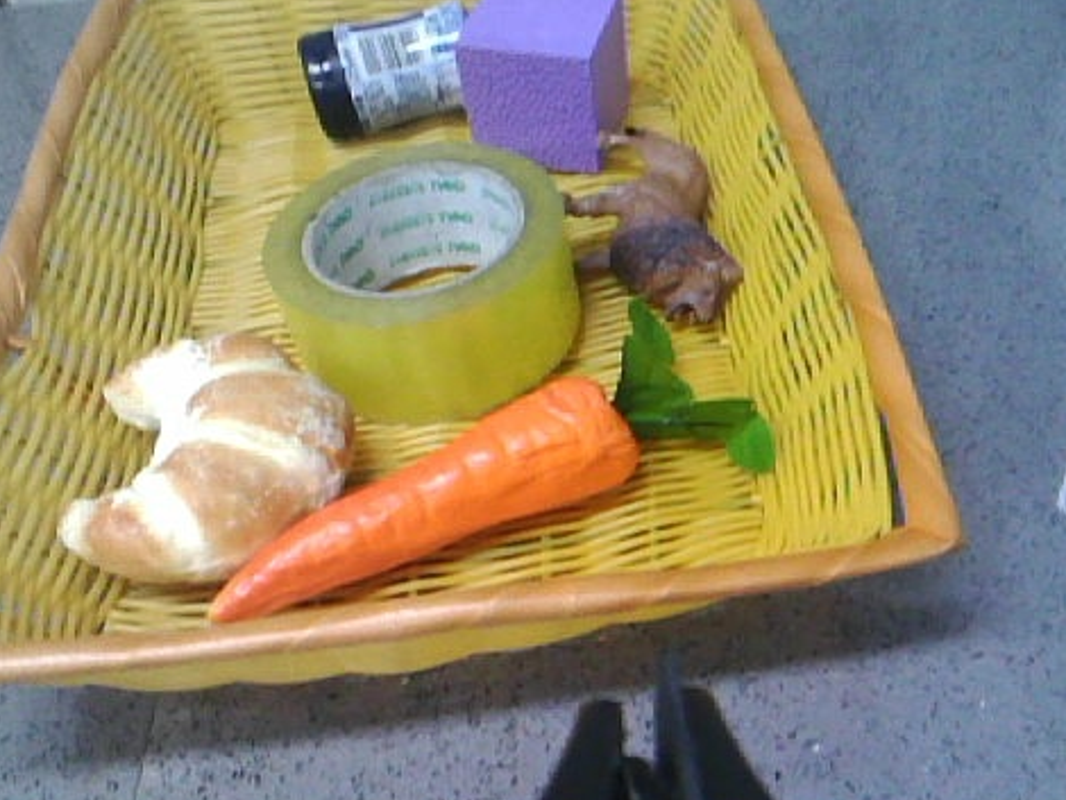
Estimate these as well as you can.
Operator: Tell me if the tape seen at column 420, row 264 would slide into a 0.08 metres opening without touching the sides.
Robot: Nope
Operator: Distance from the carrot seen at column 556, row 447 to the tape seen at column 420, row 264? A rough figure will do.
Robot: 0.15 metres
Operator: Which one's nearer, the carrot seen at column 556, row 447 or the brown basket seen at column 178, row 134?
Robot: The carrot
